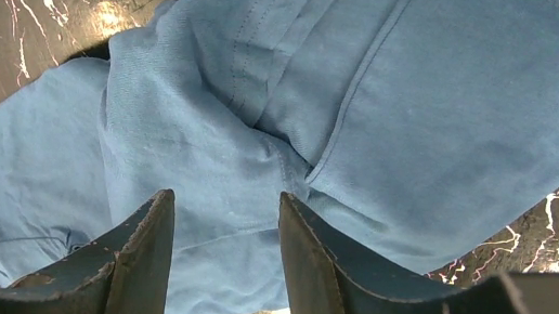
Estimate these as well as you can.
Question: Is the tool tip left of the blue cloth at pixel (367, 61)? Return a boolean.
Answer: true

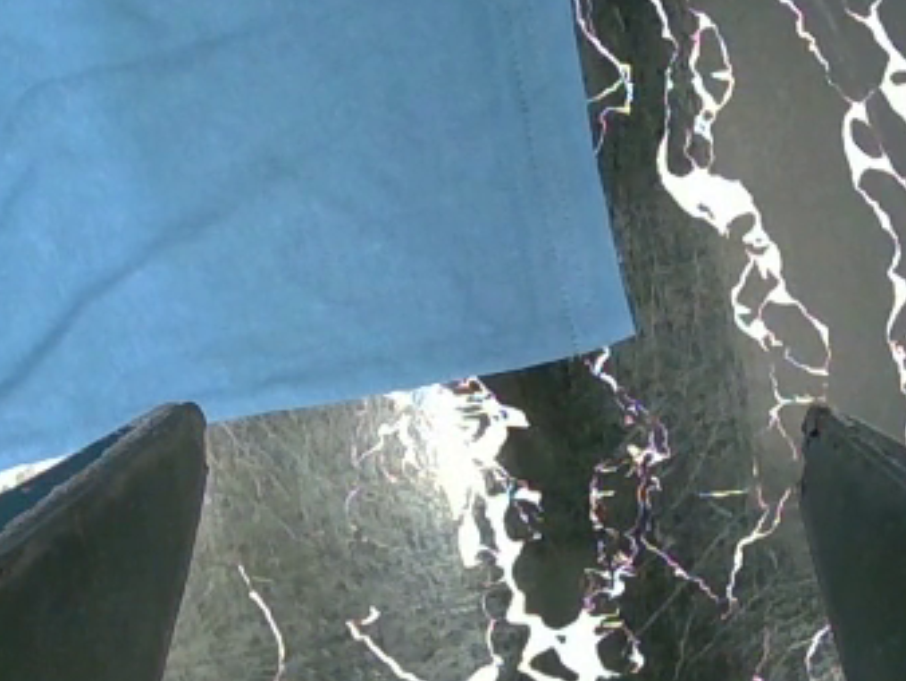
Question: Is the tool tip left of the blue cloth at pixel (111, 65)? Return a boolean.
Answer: false

